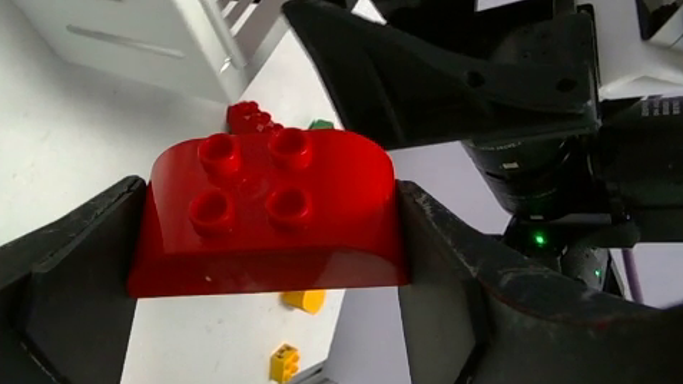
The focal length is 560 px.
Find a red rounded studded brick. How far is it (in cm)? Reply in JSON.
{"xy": [267, 227], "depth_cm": 11.4}
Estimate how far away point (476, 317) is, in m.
0.080
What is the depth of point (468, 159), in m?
0.835
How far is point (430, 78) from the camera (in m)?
0.219
